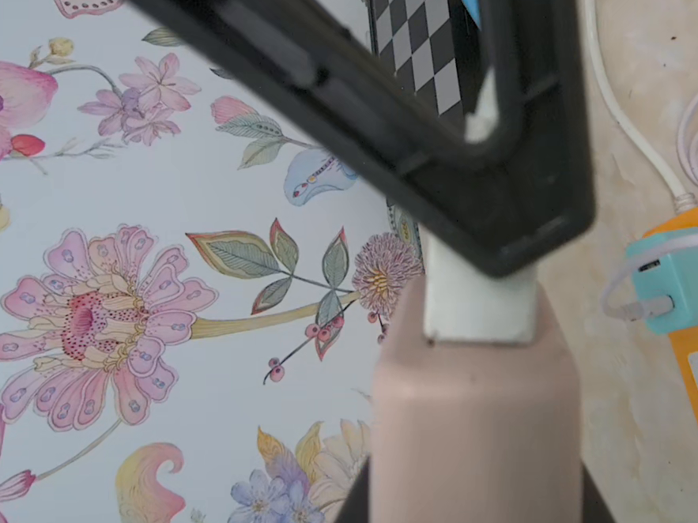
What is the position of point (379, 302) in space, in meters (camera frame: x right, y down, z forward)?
(0.036, 0.038, 0.581)

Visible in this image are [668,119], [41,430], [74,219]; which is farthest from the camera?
[74,219]

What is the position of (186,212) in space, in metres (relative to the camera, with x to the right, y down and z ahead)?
(-0.143, -0.047, 0.543)

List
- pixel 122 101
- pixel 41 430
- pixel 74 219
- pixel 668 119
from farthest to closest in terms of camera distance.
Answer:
pixel 122 101, pixel 74 219, pixel 41 430, pixel 668 119

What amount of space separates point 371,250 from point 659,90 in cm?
36.1

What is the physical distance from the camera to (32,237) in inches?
19.75

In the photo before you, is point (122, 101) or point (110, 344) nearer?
point (110, 344)

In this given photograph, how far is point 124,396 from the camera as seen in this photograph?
49.6cm

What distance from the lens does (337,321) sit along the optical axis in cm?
56.4

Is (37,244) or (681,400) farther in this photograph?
(37,244)

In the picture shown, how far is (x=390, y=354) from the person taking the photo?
67 mm

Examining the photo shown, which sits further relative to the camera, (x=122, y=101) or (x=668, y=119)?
(x=122, y=101)

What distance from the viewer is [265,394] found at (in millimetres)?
528

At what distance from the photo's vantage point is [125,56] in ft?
1.831

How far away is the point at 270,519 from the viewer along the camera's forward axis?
0.506 m

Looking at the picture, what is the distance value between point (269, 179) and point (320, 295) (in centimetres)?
12.3

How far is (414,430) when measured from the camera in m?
0.064

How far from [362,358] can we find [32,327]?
0.265 meters

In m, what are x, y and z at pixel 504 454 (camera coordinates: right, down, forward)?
(0.018, 0.020, 0.061)

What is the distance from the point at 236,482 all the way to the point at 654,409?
34.4cm

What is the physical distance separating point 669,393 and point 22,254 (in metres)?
0.489

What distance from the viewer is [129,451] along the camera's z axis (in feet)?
1.604

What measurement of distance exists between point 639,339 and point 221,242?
1.254ft
